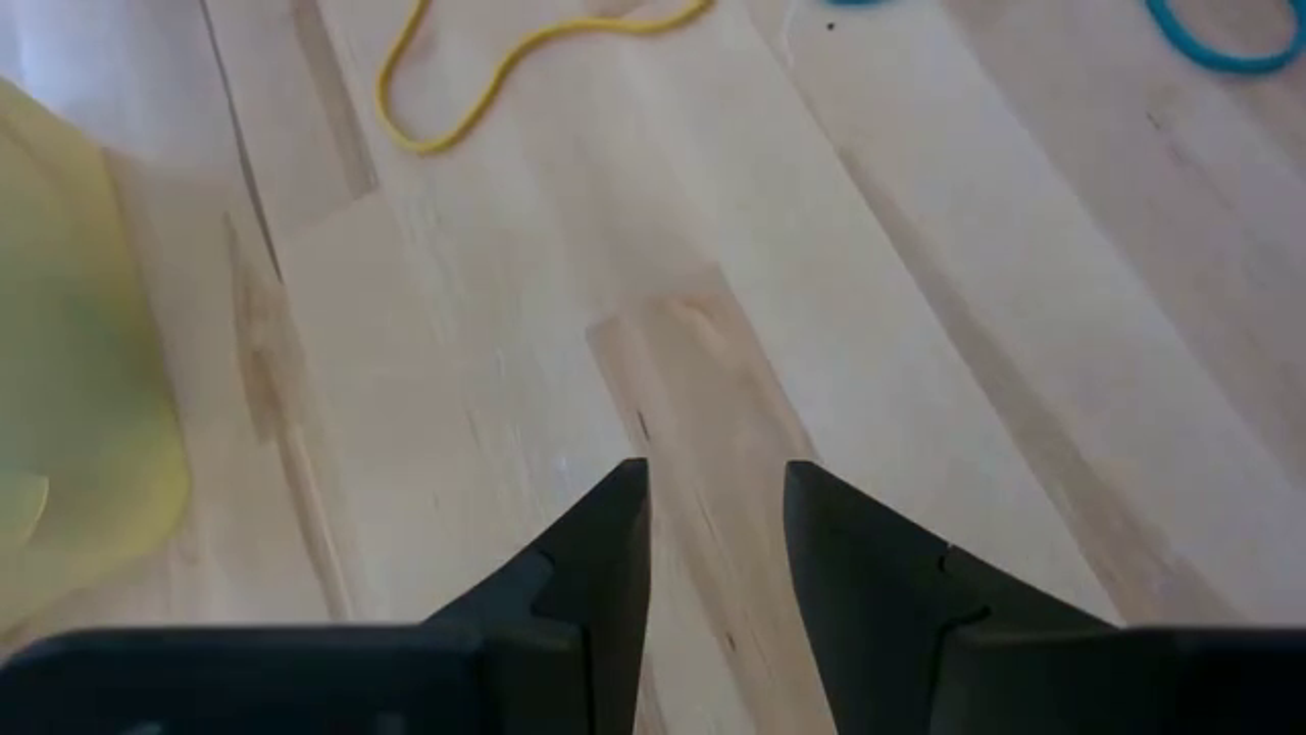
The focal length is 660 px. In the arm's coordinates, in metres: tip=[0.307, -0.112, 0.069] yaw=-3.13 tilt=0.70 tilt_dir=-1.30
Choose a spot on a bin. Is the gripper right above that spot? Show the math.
Bin: pixel (74, 388)
Going straight down, the gripper lands at: (751, 528)
Error right in the picture ≈ -0.186 m
Error up in the picture ≈ 0.037 m
Picture right, in the arm's axes = (cos(yaw), sin(yaw)) = (cos(-3.13), sin(-3.13)) = (-1.000, -0.012)
Picture up, in the arm's axes = (-sin(yaw), cos(yaw)) = (0.012, -1.000)
Move = error right · picture right + error up · picture up = -0.186 · (-1.000, -0.012) + 0.037 · (0.012, -1.000) = (0.186, -0.035) m
New position = tip + move = (0.307, -0.112) + (0.186, -0.035) = (0.493, -0.147) m
Distance to move = √(0.186² + (-0.035)²) = 0.189 m
Lined up (within 0.02 m)? 0.189 ≥ 0.02, so no
